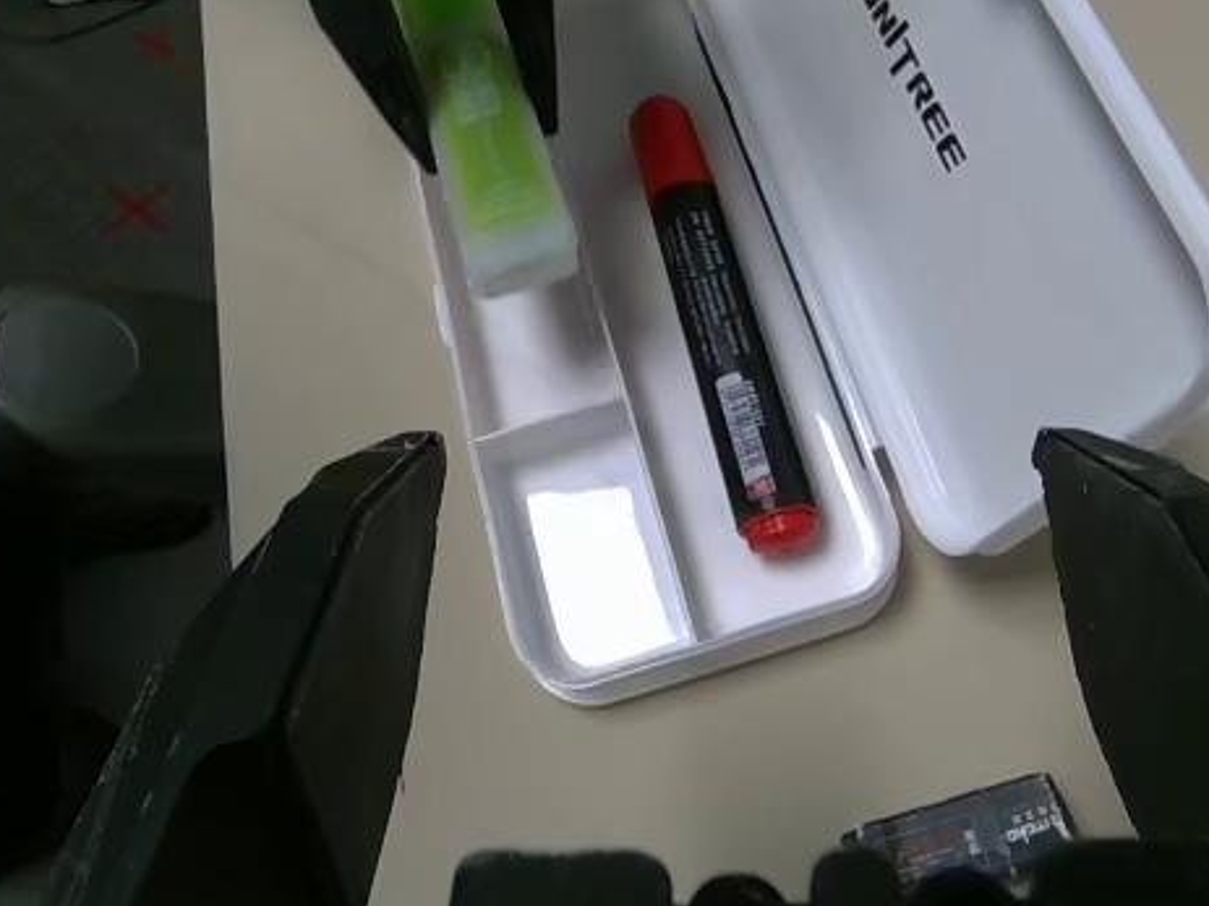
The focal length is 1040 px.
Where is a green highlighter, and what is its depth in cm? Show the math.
Position in the image: (515, 233)
Opposite edges: (433, 125), (526, 100)
Apparent span = sqrt((526 - 433)^2 + (125 - 100)^2) = 96 px
Actual span ≈ 2.2 cm
Distance from the camera = focal length * actual span / apparent span = 1040 * 2.2 / 96 = 23.8 cm
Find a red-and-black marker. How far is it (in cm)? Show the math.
Position in the image: (761, 460)
Opposite edges: (685, 336), (753, 315)
Apparent span = sqrt((753 - 685)^2 + (336 - 315)^2) = 71 px
Actual span ≈ 1.6 cm
Distance from the camera = focal length * actual span / apparent span = 1040 * 1.6 / 71 = 23.4 cm
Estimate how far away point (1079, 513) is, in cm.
11.1
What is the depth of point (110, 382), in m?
0.422
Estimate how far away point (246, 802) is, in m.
0.077
